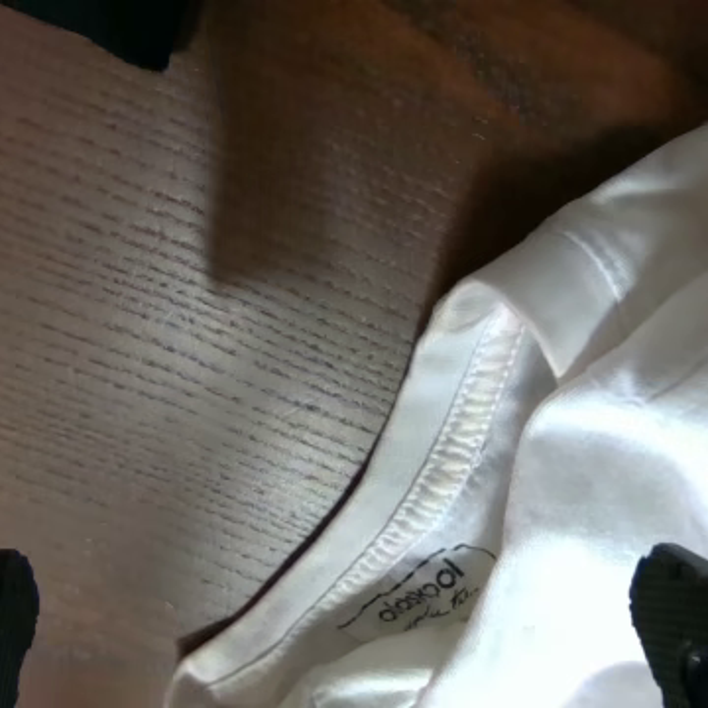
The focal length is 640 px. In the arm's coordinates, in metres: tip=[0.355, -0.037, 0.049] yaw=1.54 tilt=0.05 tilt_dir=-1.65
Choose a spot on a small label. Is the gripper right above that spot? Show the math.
Small label: pixel (433, 596)
Spot straight below the gripper: (344, 387)
Gap right in the image ≈ 0.026 m
Gap up in the image ≈ -0.060 m
Image right, in the arm's axes = (cos(yaw), sin(yaw)) = (cos(1.54), sin(1.54)) = (0.031, 1.000)
Image up, in the arm's axes = (-sin(yaw), cos(yaw)) = (-1.000, 0.031)
Move = gap right · image right + gap up · image up = 0.026 · (0.031, 1.000) + (-0.060) · (-1.000, 0.031) = (0.061, 0.024) m
Target = tip + move = (0.355, -0.037) + (0.061, 0.024) = (0.416, -0.013) m
Length of the move = √(0.061² + 0.024²) = 0.066 m
Lined up (within 0.02 m)? 0.066 ≥ 0.02, so no
